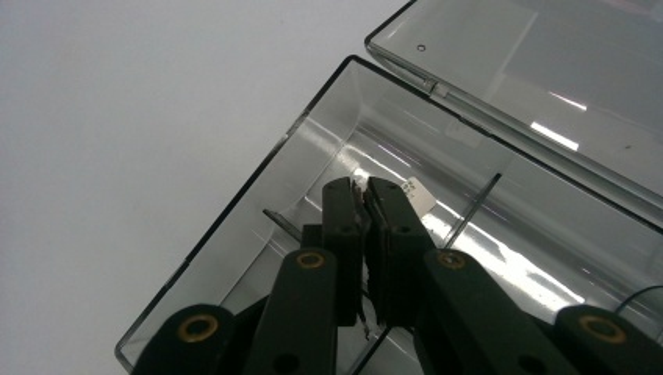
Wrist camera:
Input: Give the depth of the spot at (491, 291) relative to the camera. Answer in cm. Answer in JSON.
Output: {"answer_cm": 6.1}
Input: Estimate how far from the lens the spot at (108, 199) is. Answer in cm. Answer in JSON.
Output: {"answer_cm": 17.3}
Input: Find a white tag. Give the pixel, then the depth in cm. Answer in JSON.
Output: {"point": [421, 196], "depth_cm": 13.8}
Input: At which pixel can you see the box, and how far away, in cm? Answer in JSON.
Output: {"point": [258, 171], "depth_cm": 11.0}
